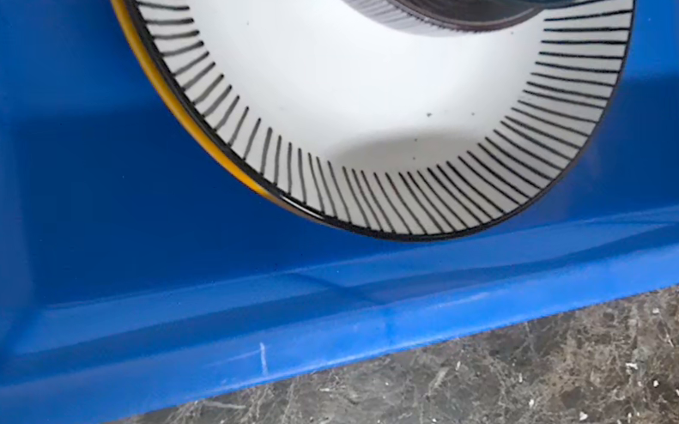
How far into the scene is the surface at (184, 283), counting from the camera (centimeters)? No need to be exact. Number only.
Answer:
22
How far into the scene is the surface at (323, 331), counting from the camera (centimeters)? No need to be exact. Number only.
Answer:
15
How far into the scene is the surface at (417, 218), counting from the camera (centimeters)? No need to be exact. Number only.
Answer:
20
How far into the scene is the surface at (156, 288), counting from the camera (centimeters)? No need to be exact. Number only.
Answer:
22
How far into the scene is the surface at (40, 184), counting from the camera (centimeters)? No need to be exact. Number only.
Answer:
20
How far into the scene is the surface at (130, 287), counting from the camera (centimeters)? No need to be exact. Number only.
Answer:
21
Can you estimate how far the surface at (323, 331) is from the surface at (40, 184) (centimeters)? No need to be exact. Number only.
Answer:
12
